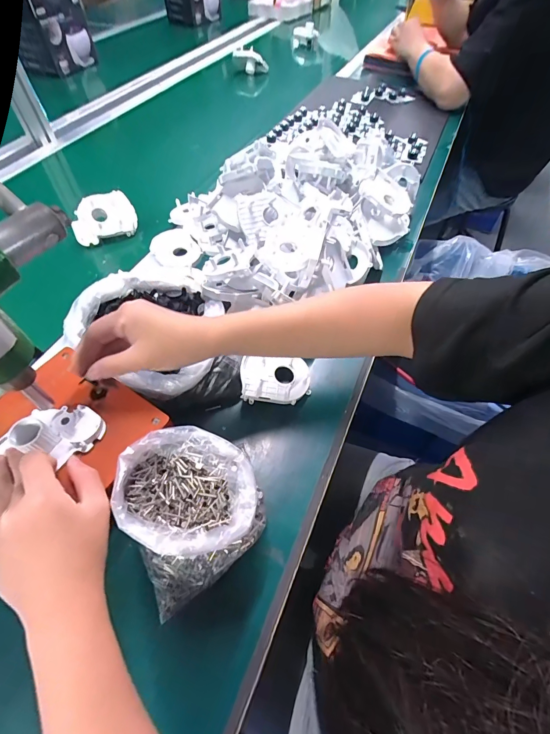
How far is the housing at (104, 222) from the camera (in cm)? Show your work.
Endpoints: (71, 226), (135, 209)
Real span ≈ 10.9 cm
Span in pixels = sqrt((135 - 71)^2 + (226 - 209)^2) = 66 px
Focal length ≈ 350 px
Depth = focal length * real span / span in pixels = 350 * 10.9 / 66 = 57.8 cm
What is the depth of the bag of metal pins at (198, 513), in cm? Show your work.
Endpoints: (150, 432), (216, 581)
Real span ≈ 14.1 cm
Span in pixels = sqrt((216 - 150)^2 + (581 - 432)^2) = 163 px
Depth = focal length * real span / span in pixels = 350 * 14.1 / 163 = 30.3 cm
